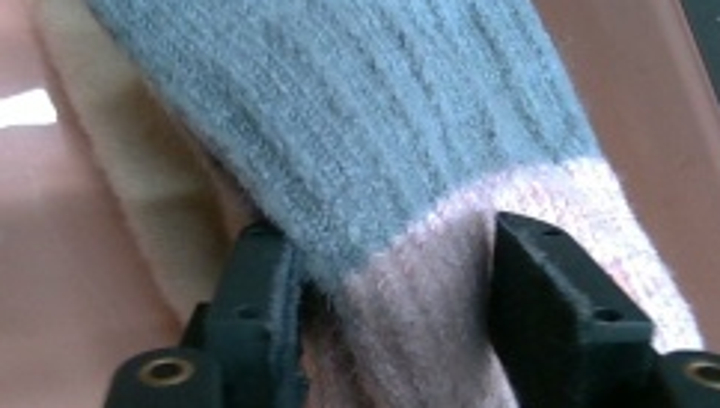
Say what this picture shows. A close-up of a blue-grey and pale pink knitted item between the black jaws of a gripper, over a shiny pinkish-brown surface.
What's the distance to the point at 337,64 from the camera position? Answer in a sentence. In this image, the depth of the point at 337,64 is roughly 0.108 m.
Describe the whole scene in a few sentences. A black gripper has its two jaws on either side of a soft knitted item, which has a ribbed blue-grey section and a pale pink section. Some beige fabric lies beside it. Behind them is a smooth, shiny pinkish-brown surface with a bright reflection at the left.
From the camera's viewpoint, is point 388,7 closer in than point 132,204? yes
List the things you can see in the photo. Knitted item, beige fabric, black gripper jaws, pinkish-brown surface
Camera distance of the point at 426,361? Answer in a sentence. From the lens, the point at 426,361 is about 0.098 m away.
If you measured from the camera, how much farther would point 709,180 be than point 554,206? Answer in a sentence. Subtracting the depth of point 554,206 from that of point 709,180 gives 0.051 m.
